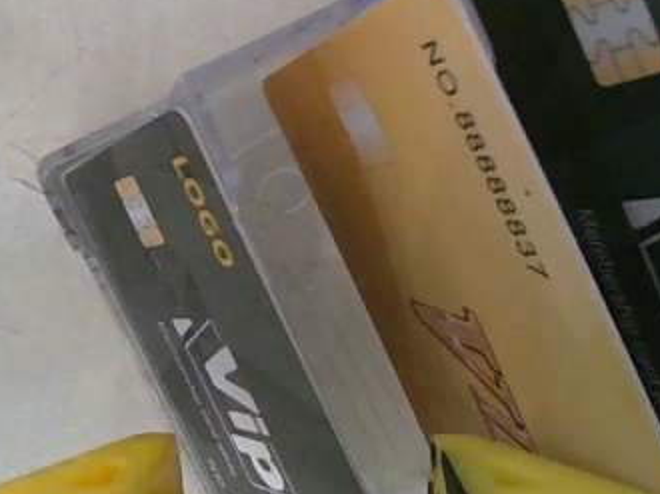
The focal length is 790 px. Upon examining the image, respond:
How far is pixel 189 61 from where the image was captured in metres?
0.137

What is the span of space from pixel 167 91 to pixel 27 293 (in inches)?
1.74

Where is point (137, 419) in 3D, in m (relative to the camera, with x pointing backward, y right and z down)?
(-0.145, -0.035, 0.031)

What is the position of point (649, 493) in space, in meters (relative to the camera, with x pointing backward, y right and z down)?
(-0.078, 0.030, 0.023)

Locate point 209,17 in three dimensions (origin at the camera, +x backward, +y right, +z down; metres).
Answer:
(-0.136, -0.022, -0.041)

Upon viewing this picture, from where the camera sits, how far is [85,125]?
0.136 metres

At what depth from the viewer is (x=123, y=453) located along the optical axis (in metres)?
0.086

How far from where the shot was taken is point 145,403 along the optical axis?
0.475 feet

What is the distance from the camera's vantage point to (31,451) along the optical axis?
144 mm

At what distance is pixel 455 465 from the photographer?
3.32 inches

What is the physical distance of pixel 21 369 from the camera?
5.57 inches

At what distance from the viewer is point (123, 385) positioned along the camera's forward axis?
0.144m

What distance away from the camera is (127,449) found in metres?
0.087
